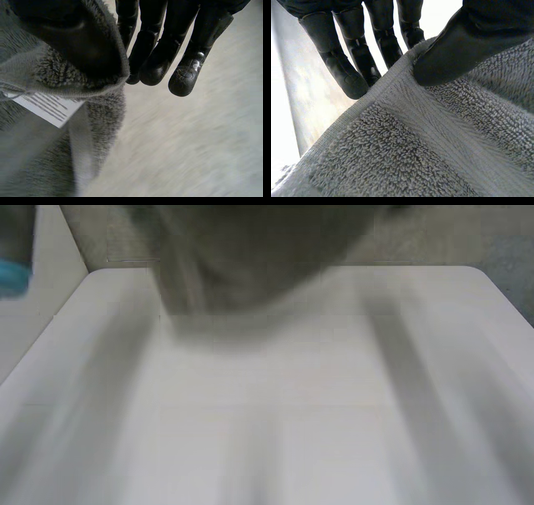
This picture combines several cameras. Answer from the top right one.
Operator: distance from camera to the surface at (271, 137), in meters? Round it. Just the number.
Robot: 0.65
